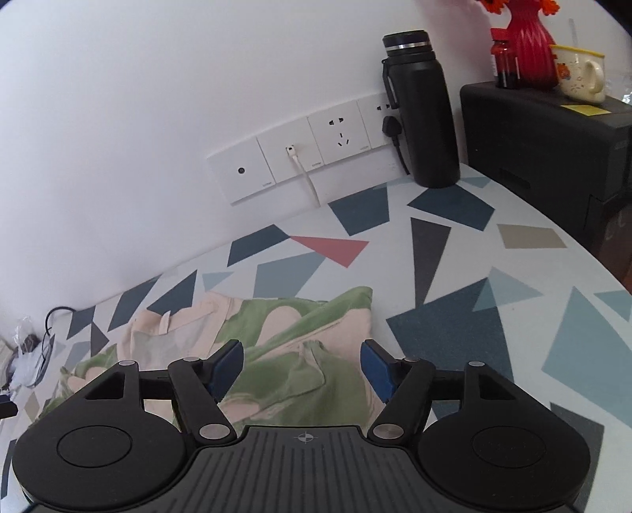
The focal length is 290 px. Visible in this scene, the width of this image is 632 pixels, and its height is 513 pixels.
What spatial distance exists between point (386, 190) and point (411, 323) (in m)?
0.27

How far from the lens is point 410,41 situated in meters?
0.28

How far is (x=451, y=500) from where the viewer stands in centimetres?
3.5

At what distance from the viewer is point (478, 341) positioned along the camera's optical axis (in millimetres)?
221

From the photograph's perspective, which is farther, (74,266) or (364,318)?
(74,266)

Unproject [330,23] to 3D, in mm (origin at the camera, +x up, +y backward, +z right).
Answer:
(383, -326, 47)

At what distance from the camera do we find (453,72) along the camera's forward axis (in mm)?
369

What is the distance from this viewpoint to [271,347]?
0.28m

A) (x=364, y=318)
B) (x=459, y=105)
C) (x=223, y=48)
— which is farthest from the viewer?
(x=459, y=105)

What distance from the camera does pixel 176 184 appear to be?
0.45m

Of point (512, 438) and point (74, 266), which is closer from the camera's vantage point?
point (512, 438)

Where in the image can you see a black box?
(552, 139)

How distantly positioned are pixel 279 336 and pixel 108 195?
408mm

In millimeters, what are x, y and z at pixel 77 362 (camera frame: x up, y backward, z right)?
(-161, -419, -411)

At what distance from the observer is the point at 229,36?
1.060ft

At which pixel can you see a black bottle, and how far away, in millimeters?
[425, 111], 346 millimeters

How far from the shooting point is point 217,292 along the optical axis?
415 millimetres

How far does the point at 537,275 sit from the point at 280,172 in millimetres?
398

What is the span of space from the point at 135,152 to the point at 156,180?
64mm
